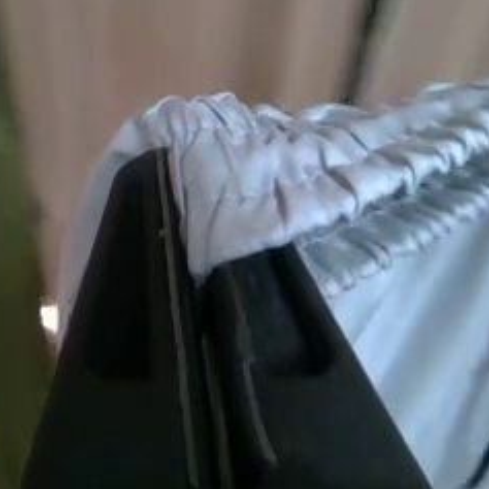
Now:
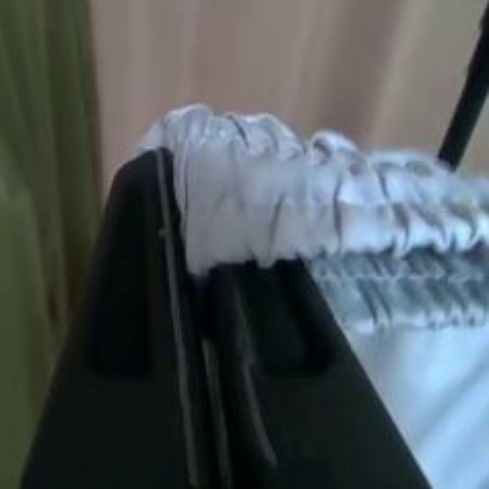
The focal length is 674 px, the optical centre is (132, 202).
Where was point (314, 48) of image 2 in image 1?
[223, 17]
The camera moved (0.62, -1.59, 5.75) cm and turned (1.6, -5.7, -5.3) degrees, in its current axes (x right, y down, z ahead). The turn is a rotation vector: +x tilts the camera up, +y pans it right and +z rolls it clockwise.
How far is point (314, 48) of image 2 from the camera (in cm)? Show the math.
Same point in image 1: (223, 17)
Lens distortion: small
Corrected for the turn = (223, 17) rotated by (-1.6, 5.7, 5.3) degrees = (308, 46)
Disparity in x = 308 - 314 = -6 px, too small to triangulate
Depth ≈ 87.9 cm
